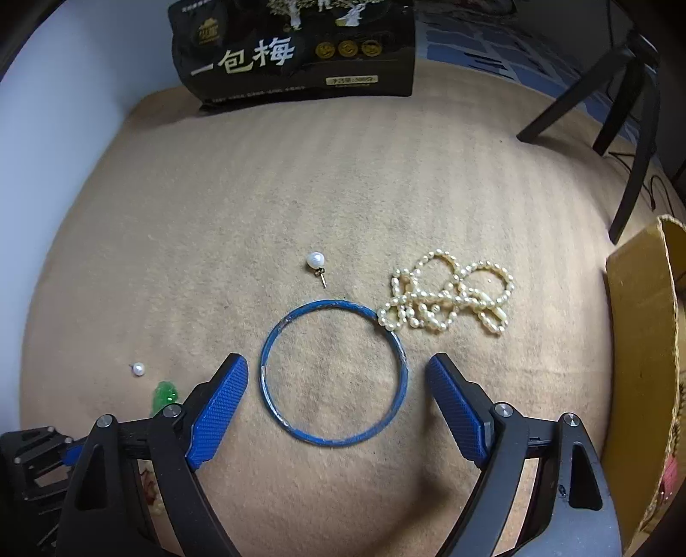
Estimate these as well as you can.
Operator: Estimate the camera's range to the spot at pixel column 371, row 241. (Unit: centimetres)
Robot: 14.0 cm
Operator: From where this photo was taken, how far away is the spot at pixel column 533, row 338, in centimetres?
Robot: 10.7 cm
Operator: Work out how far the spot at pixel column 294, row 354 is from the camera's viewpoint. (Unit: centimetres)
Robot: 12.3 cm
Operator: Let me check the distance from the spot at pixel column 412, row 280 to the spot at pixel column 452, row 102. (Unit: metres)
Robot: 0.192 m
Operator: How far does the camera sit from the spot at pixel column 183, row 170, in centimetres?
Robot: 19.4 cm
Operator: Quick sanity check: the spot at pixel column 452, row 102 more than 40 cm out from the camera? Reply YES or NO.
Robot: NO
